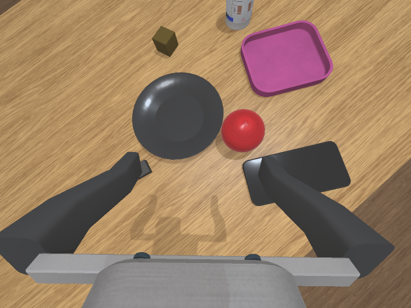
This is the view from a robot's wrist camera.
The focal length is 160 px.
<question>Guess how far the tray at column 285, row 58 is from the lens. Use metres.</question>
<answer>I'd say 0.305 metres.</answer>
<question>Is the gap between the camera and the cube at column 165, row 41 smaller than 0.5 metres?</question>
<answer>Yes</answer>
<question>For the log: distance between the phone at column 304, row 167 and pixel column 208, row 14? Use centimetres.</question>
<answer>35.6 centimetres</answer>
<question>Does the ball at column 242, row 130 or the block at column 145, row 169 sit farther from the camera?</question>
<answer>My answer is the block.</answer>
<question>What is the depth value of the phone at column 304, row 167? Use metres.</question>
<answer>0.261 metres.</answer>
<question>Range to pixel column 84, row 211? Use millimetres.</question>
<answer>Estimated at 75 millimetres.</answer>
